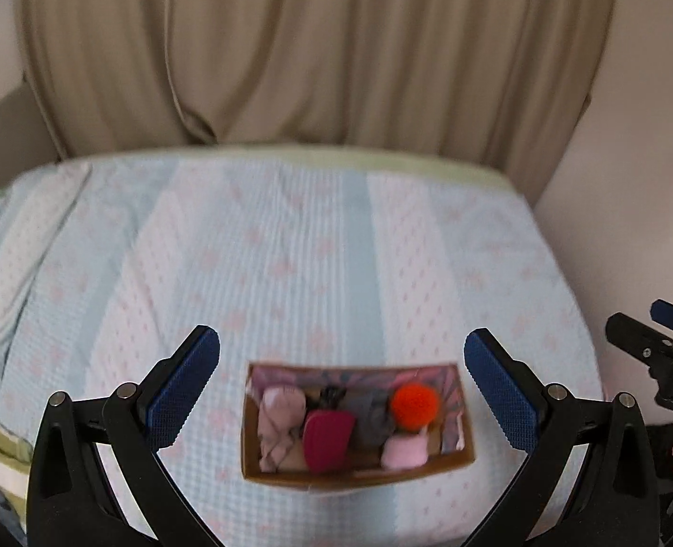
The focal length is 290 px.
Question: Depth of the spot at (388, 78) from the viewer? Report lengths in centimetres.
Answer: About 69.1 cm.

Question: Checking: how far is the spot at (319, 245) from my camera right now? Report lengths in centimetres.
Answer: About 61.5 cm.

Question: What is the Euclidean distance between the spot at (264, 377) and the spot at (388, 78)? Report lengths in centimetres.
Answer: About 80.6 cm.

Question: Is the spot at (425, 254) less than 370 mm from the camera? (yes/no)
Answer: No.

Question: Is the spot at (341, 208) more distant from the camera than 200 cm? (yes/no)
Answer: No.

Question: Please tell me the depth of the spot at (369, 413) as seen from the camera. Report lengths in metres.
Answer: About 0.380 m.

